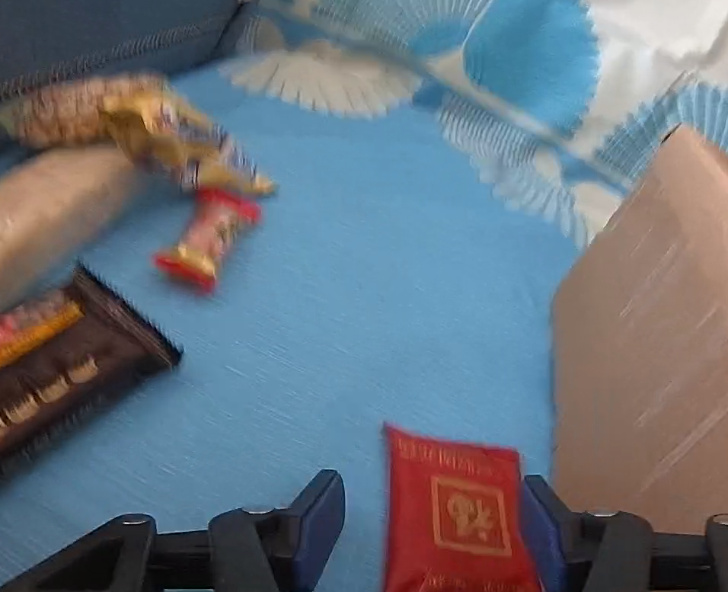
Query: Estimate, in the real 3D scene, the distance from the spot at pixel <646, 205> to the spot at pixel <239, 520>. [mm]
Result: Roughly 238 millimeters.
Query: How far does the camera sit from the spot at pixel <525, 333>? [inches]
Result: Roughly 11.3 inches.
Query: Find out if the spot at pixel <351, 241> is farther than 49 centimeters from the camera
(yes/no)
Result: No.
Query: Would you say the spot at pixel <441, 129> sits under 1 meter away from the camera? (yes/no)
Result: Yes.
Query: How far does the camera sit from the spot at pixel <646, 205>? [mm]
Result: Roughly 249 millimeters.
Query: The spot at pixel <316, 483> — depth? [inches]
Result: Roughly 4.8 inches.
